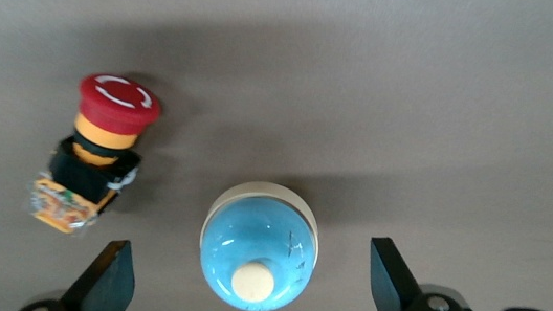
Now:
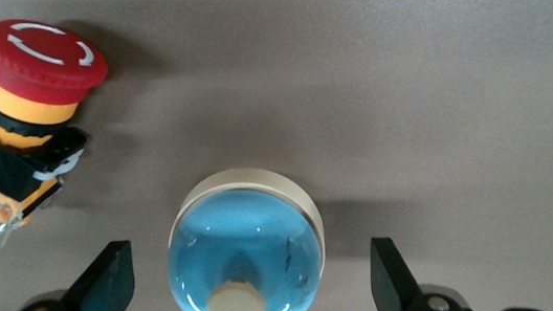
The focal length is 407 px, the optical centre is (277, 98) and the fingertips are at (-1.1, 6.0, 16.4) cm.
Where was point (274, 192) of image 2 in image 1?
[280, 199]
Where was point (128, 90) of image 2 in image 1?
[172, 123]
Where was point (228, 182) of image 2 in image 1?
[246, 192]
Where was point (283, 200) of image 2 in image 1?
[287, 205]
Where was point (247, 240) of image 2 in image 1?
[260, 234]
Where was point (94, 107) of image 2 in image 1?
[146, 135]
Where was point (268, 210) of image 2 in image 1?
[276, 213]
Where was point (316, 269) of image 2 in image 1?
[311, 255]
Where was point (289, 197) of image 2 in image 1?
[291, 203]
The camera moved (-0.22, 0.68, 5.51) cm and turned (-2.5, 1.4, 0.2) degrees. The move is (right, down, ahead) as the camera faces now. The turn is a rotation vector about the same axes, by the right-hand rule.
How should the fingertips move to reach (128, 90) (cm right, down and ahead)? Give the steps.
Match in image 1: (172, 123)
Lens distortion: small
Corrected for the turn = (172, 123) rotated by (2.5, -1.4, -0.2) degrees = (162, 106)
Shift in x = 162 - 128 = 34 px
Pixels from centre = 162 - 277 = -115 px
Depth = (focal length * move right - pixels from centre * move ahead) / shift = (407 * (-0.22) - (-115) * 5.51) / 34 = (-89.54 - (-633.65)) / 34 = 544.11 / 34 = 16.0 cm
Right of the camera = (x - centre x) * depth / focal length = (128 - 277) * 16.0 / 407 = -5.9 cm
Down from the camera = (y - centre y) * depth / focal length = (90 - 98) * 16.0 / 407 = -0.3 cm
Offset = (right, down, depth) - fingertips = (-5.9, -0.3, 16.0) - (-1.1, 6.0, 16.4) = (-4.8, -6.3, -0.4) cm
Between the fingers? no
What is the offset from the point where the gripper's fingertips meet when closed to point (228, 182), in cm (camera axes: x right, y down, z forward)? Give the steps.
Match in image 1: (246, 192)
Lens distortion: small
Corrected for the turn = (246, 192) rotated by (2.5, -1.4, -0.2) degrees = (237, 174)
Shift in x = 237 - 228 = 9 px, too small to triangulate
Depth by eye ~ 15.9 cm
Right of the camera = (x - centre x) * depth / focal length = (228 - 277) * 15.9 / 407 = -1.9 cm
Down from the camera = (y - centre y) * depth / focal length = (182 - 98) * 15.9 / 407 = 3.3 cm
Offset = (right, down, depth) - fingertips = (-1.9, 3.3, 15.9) - (-1.1, 6.0, 16.4) = (-0.8, -2.7, -0.5) cm
Between the fingers? no
